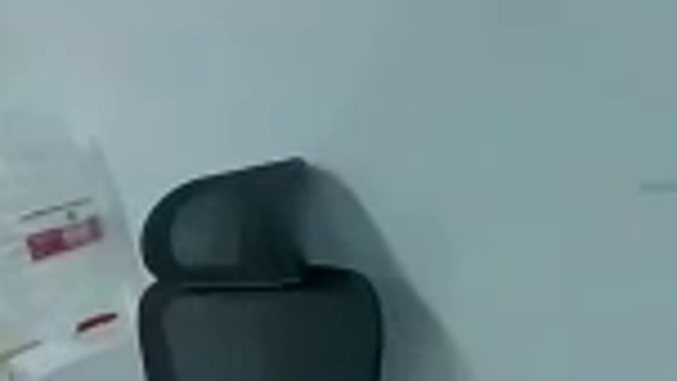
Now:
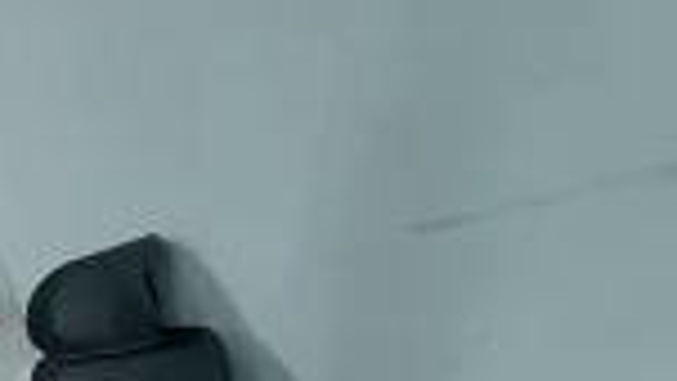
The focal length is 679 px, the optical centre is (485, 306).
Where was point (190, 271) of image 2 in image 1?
[339, 204]
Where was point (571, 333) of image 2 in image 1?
out of view
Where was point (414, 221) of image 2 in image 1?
[646, 177]
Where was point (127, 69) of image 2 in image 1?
out of view
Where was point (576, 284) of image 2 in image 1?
out of view
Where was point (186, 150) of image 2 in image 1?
[349, 64]
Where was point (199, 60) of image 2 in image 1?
out of view
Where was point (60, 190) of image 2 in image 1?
[187, 100]
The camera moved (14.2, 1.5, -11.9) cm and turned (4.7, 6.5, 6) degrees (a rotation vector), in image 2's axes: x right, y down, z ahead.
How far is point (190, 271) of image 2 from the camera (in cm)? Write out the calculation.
Match in image 1: (339, 204)
Lens distortion: too large to triangulate
Estimated depth ≈ 98.8 cm
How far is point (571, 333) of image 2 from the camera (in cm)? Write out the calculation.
Match in image 1: out of view, so can't triangulate
Estimated depth ≈ 67.5 cm
